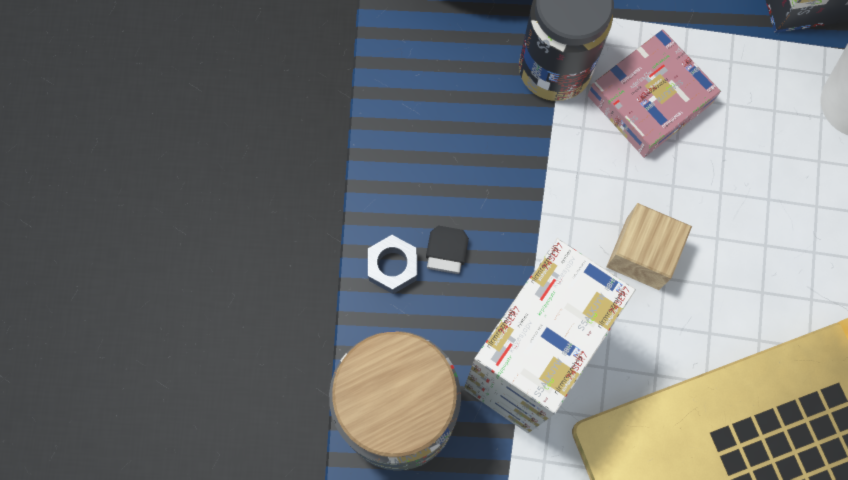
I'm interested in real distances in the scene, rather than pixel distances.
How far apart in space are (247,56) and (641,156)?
0.841m

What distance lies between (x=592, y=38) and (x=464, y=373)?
0.278 meters

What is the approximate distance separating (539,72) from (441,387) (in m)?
0.291

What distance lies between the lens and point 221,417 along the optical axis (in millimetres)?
1422

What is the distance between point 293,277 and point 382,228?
63.4cm

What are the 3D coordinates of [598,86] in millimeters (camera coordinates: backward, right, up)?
(-860, 144, 127)

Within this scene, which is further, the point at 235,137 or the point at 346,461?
the point at 235,137

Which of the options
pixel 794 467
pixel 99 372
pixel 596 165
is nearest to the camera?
pixel 794 467

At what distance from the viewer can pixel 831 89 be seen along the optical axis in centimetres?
85.4

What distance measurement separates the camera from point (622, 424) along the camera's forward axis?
0.806 metres

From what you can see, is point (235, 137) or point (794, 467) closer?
point (794, 467)

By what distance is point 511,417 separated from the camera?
2.603 feet

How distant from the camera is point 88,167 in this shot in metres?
1.512

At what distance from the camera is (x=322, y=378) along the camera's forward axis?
1436mm

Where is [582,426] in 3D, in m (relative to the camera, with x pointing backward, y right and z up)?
(-0.806, 0.123, -0.144)

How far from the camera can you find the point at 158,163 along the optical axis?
1.514 m

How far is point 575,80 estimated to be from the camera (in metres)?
0.843
